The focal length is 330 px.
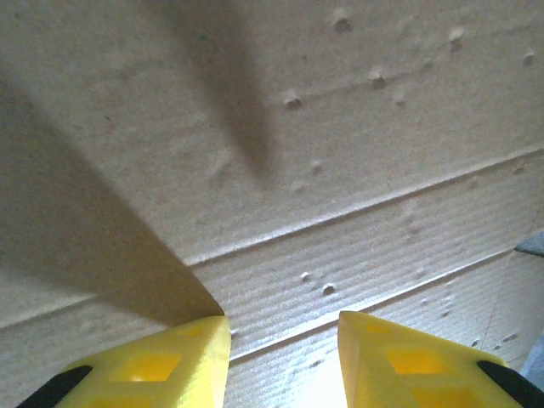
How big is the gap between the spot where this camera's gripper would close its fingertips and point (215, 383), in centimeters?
2.3

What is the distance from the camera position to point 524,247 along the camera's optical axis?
0.121 m

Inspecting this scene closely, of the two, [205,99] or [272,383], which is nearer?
[205,99]

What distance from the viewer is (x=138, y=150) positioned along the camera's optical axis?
2.39 inches

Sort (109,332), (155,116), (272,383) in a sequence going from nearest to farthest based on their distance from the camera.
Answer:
1. (155,116)
2. (109,332)
3. (272,383)

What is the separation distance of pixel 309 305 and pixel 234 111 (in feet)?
0.201

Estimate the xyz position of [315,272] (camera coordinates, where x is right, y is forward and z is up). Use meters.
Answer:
(0.011, 0.092, -0.019)

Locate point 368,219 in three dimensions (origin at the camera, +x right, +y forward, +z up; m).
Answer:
(0.024, 0.088, -0.004)

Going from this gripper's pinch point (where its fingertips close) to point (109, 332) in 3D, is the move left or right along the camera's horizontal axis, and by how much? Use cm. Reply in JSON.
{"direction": "left", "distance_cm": 4.1}

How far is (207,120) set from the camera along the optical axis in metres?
0.062

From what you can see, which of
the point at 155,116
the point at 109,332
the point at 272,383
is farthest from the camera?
the point at 272,383

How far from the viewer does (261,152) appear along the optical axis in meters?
0.069

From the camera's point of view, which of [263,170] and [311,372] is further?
[311,372]

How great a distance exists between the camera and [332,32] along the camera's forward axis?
62 millimetres

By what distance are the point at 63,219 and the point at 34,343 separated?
34mm

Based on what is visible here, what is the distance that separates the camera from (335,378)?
123mm

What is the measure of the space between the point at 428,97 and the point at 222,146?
0.048 metres

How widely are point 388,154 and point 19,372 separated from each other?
0.100 metres

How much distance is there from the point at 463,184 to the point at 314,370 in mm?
78

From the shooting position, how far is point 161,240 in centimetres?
7.1

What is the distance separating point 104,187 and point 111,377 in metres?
0.035

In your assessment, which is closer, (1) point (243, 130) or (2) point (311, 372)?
(1) point (243, 130)

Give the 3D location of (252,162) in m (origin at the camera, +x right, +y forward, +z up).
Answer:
(-0.005, 0.069, 0.009)

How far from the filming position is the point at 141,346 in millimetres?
71

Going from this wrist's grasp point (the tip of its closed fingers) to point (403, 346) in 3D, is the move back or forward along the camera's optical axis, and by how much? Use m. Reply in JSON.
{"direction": "back", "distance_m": 0.023}

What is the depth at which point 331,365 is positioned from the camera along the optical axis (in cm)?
11.8

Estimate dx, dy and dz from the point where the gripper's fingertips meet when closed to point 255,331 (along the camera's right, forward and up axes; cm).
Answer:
(-0.7, 0.3, -0.2)
